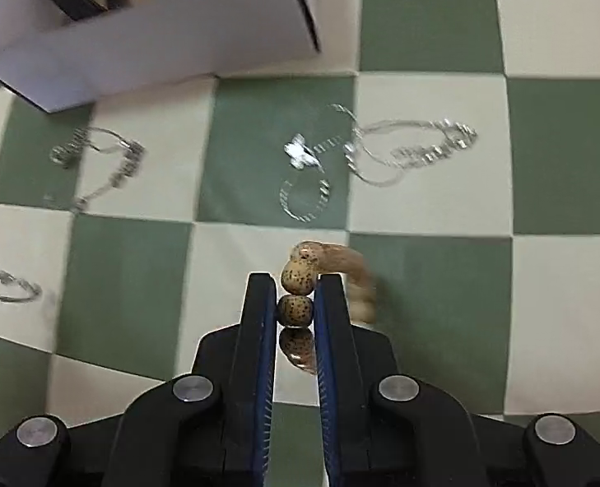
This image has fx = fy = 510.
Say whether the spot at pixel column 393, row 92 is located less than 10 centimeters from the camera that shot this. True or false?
False
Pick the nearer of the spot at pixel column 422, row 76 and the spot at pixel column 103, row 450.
The spot at pixel column 103, row 450
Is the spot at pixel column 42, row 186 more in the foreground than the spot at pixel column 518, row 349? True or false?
False
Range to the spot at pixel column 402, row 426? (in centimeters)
About 7.9 centimeters
